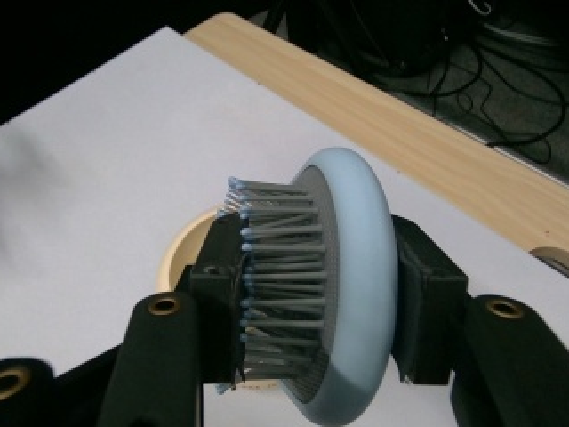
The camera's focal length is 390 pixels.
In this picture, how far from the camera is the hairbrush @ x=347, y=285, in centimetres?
7.9 centimetres.

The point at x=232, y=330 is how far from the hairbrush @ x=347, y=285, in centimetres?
My estimate is 2.5 centimetres.

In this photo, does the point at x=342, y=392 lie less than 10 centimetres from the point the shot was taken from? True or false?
True

